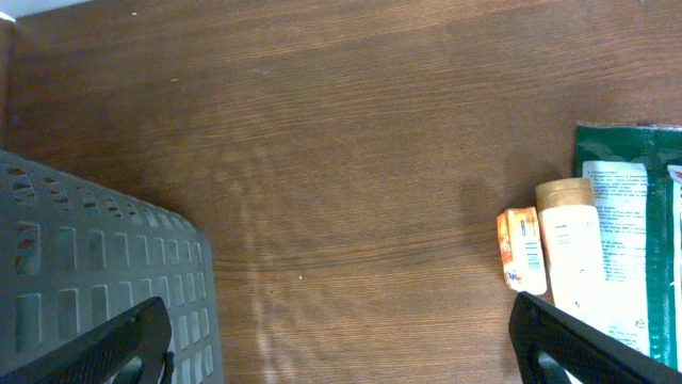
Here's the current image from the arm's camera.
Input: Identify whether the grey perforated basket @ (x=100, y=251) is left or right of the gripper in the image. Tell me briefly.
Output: The grey perforated basket? left.
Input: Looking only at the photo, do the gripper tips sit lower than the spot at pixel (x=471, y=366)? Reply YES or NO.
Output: NO.
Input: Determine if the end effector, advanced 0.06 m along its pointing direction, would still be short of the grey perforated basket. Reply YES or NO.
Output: YES.
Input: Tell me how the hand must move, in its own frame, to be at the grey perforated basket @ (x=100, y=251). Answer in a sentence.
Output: Shift 0.155 m to the left, 0.059 m down and 0.110 m forward.
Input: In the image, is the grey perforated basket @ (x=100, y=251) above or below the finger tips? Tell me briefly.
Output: The grey perforated basket @ (x=100, y=251) appears above the finger tips in the image.
